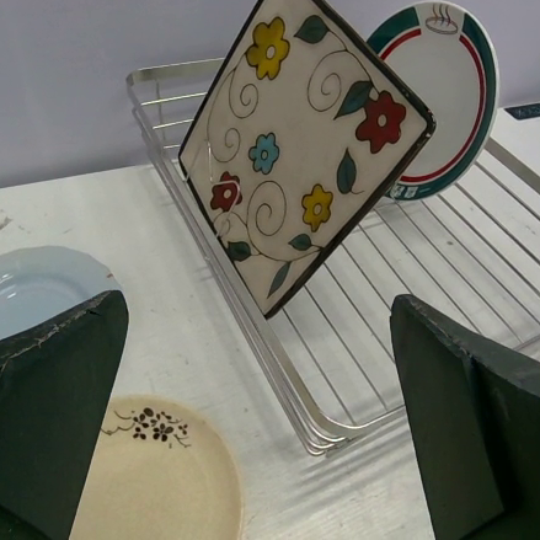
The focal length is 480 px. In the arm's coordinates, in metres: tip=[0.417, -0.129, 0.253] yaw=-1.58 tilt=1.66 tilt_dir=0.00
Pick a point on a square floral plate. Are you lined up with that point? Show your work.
Square floral plate: at (301, 134)
Going straight down, the gripper lands at: (221, 522)
Gap right in the image ≈ 0.036 m
Gap up in the image ≈ 0.234 m
Image right, in the arm's axes = (cos(yaw), sin(yaw)) = (cos(-1.58), sin(-1.58)) = (-0.009, -1.000)
Image up, in the arm's axes = (-sin(yaw), cos(yaw)) = (1.000, -0.009)
Move = gap right × image right + gap up × image up = 0.036 × (-0.009, -1.000) + 0.234 × (1.000, -0.009) = (0.234, -0.038) m
Target = tip + move = (0.417, -0.129) + (0.234, -0.038) = (0.651, -0.167) m
Distance to move = √(0.234² + (-0.038)²) = 0.237 m
Lined up (within 0.02 m)? 0.237 ≥ 0.02, so no
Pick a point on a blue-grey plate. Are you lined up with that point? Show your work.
Blue-grey plate: at (0, 300)
Going straight down, the gripper lands at: (221, 522)
Gap right in the image ≈ -0.199 m
Gap up in the image ≈ 0.157 m
Image right, in the arm's axes = (cos(yaw), sin(yaw)) = (cos(-1.58), sin(-1.58)) = (-0.009, -1.000)
Image up, in the arm's axes = (-sin(yaw), cos(yaw)) = (1.000, -0.009)
Move = gap right × image right + gap up × image up = -0.199 × (-0.009, -1.000) + 0.157 × (1.000, -0.009) = (0.159, 0.198) m
Target = tip + move = (0.417, -0.129) + (0.159, 0.198) = (0.576, 0.069) m
Distance to move = √(0.159² + 0.198²) = 0.254 m
Lined up (within 0.02 m)? 0.254 ≥ 0.02, so no
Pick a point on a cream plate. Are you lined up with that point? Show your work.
Cream plate: at (154, 479)
Going straight down, the gripper lands at: (221, 522)
Gap right in the image ≈ -0.048 m
Gap up in the image ≈ 0.026 m
Image right, in the arm's axes = (cos(yaw), sin(yaw)) = (cos(-1.58), sin(-1.58)) = (-0.009, -1.000)
Image up, in the arm's axes = (-sin(yaw), cos(yaw)) = (1.000, -0.009)
Move = gap right × image right + gap up × image up = -0.048 × (-0.009, -1.000) + 0.026 × (1.000, -0.009) = (0.026, 0.048) m
Target = tip + move = (0.417, -0.129) + (0.026, 0.048) = (0.443, -0.081) m
Distance to move = √(0.026² + 0.048²) = 0.055 m
Lined up (within 0.02 m)? 0.055 ≥ 0.02, so no
